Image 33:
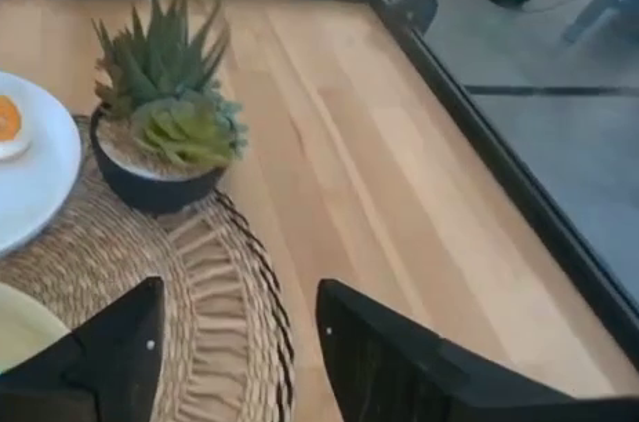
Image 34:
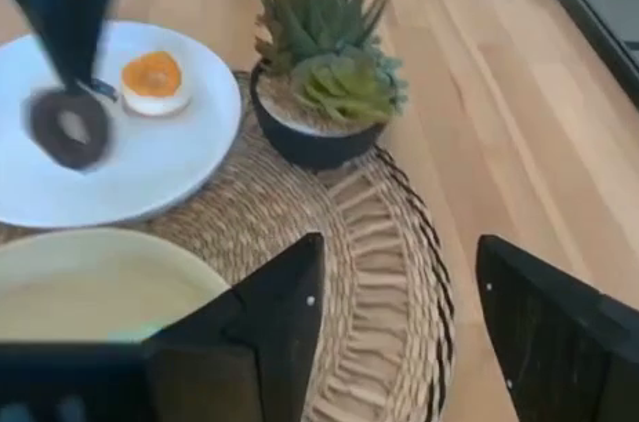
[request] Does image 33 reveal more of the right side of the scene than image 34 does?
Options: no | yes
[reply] yes
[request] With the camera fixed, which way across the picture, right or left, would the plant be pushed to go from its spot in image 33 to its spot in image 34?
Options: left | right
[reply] right
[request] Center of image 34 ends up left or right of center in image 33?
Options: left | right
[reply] left
